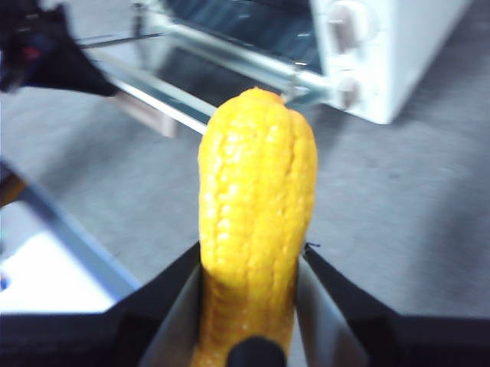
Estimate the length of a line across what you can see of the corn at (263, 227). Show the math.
Actual size ≈ 3.3 cm
Edges: (198, 226), (306, 229)
Size in the image = √((306 − 198)² + (229 − 226)²) = 108 px
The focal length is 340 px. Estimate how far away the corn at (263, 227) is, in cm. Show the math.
Depth = focal length × actual size ÷ size in the image = 340 × 3.3 ÷ 108 = 10.4 cm
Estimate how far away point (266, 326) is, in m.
0.106
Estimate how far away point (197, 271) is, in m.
0.104
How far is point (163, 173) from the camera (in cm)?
44.7
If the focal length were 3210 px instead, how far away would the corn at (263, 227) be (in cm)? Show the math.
Depth = focal length × actual size ÷ size in the image = 3210 × 3.3 ÷ 108 = 98.1 cm
